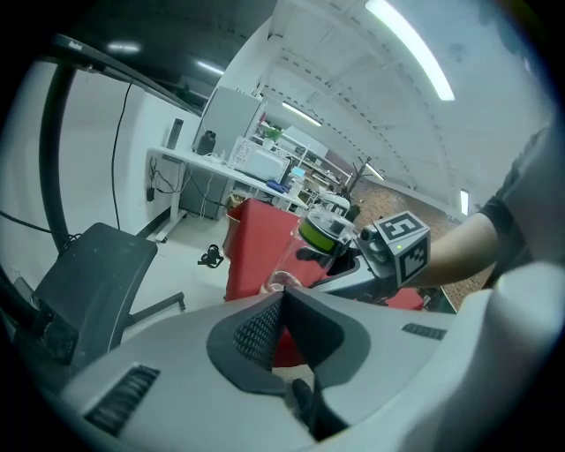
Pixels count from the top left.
Check the photo: how much farther is the spot at x=249, y=152 than the jar at x=323, y=230? 791 millimeters
Check the photo: how much farther is the spot at x=302, y=105 than the spot at x=220, y=131? 1878 millimeters
Check the photo: how much farther is the spot at x=244, y=113 than the spot at x=325, y=244? 968 millimeters
Check the photo: how much farther is the spot at x=318, y=121 than the spot at x=209, y=211? 1439 millimeters
